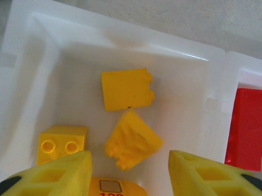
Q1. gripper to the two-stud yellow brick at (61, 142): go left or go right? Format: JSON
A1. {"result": "left"}

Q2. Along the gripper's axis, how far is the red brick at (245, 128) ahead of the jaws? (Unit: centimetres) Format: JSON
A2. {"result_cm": 3.2}

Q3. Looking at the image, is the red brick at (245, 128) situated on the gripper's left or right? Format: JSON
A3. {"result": "right"}

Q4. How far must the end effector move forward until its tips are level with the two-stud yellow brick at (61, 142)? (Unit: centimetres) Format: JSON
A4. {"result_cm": 2.3}

